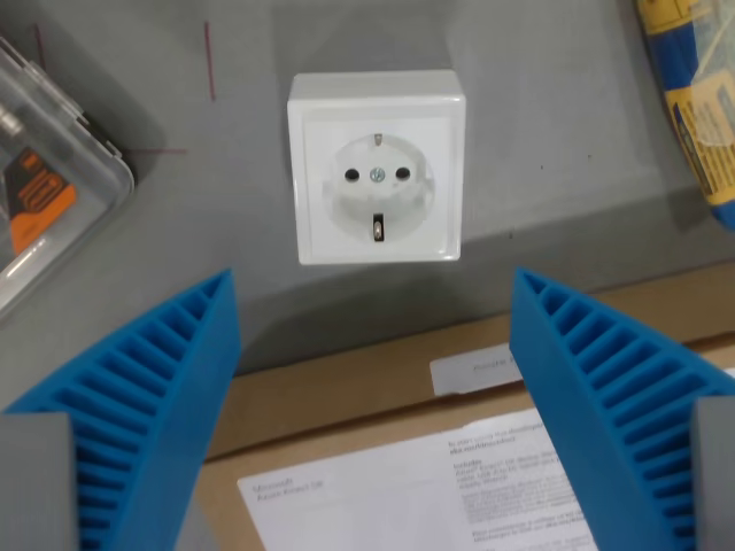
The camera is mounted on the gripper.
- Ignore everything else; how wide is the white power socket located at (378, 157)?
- Approximately 6.0 centimetres.
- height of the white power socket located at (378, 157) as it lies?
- Approximately 5.1 centimetres.
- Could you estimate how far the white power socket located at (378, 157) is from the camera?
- Approximately 25.5 centimetres.
